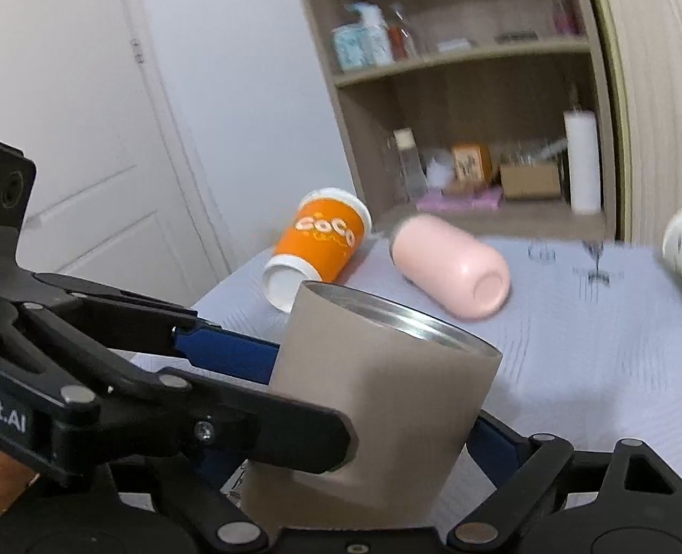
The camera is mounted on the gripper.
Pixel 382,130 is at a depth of 85.6 cm.
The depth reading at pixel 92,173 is 110.5 cm.
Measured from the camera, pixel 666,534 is 3.8 cm away.
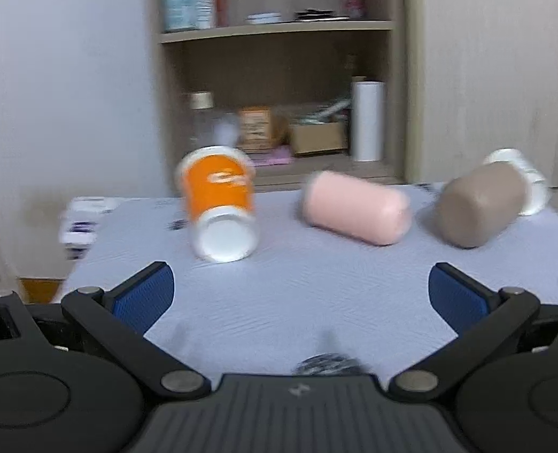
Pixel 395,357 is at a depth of 28.0 cm.
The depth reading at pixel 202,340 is 30.9 cm.
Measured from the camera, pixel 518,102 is 70.6 cm away.
